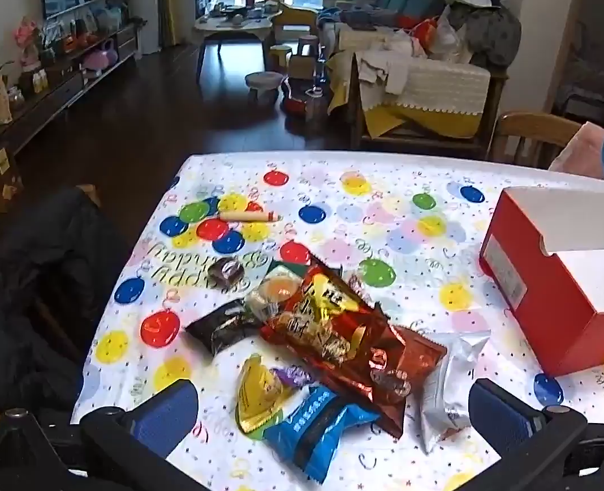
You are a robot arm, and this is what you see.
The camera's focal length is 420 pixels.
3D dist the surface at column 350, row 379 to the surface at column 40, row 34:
3319 millimeters
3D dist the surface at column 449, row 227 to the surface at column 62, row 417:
565 millimeters
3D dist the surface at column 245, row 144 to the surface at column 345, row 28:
1008 millimeters
